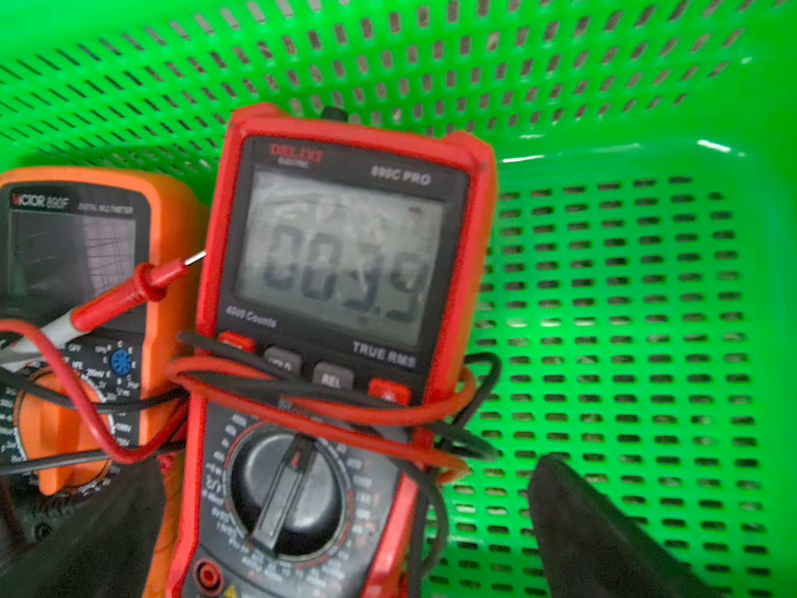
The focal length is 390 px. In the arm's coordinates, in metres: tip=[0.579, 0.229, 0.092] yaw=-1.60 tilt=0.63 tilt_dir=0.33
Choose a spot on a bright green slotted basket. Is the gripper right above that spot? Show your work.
Bright green slotted basket: at (636, 64)
Spot straight below the gripper: (354, 470)
Error right in the image: about 0.079 m
Error up in the image: about 0.104 m
Image right, in the arm's axes = (cos(yaw), sin(yaw)) = (cos(-1.60), sin(-1.60)) = (-0.029, -1.000)
Image up, in the arm's axes = (-sin(yaw), cos(yaw)) = (1.000, -0.029)
Move = error right * image right + error up * image up = 0.079 * (-0.029, -1.000) + 0.104 * (1.000, -0.029) = (0.102, -0.082) m
Goal = tip + move = (0.579, 0.229) + (0.102, -0.082) = (0.681, 0.147) m
Length of the move = sqrt(0.102^2 + (-0.082)^2) = 0.131 m
Lined up (within 0.02 m)? 0.131 >= 0.02, so no
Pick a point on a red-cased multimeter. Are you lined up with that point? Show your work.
Red-cased multimeter: at (338, 250)
Spot straight below the gripper: (354, 470)
Error right in the image: about -0.003 m
Error up in the image: about 0.054 m
Image right, in the arm's axes = (cos(yaw), sin(yaw)) = (cos(-1.60), sin(-1.60)) = (-0.029, -1.000)
Image up, in the arm's axes = (-sin(yaw), cos(yaw)) = (1.000, -0.029)
Move = error right * image right + error up * image up = -0.003 * (-0.029, -1.000) + 0.054 * (1.000, -0.029) = (0.054, 0.001) m
Goal = tip + move = (0.579, 0.229) + (0.054, 0.001) = (0.633, 0.230) m
Length of the move = sqrt(0.054^2 + 0.001^2) = 0.054 m
Lined up (within 0.02 m)? 0.054 >= 0.02, so no
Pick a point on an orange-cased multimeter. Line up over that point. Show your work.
Orange-cased multimeter: at (63, 250)
Spot straight below the gripper: (354, 470)
Error right in the image: about -0.112 m
Error up in the image: about 0.059 m
Image right, in the arm's axes = (cos(yaw), sin(yaw)) = (cos(-1.60), sin(-1.60)) = (-0.029, -1.000)
Image up, in the arm's axes = (-sin(yaw), cos(yaw)) = (1.000, -0.029)
Move = error right * image right + error up * image up = -0.112 * (-0.029, -1.000) + 0.059 * (1.000, -0.029) = (0.062, 0.110) m
Goal = tip + move = (0.579, 0.229) + (0.062, 0.110) = (0.641, 0.339) m
Length of the move = sqrt(0.062^2 + 0.110^2) = 0.126 m
Already lined up (within 0.02 m)? 0.126 >= 0.02, so no
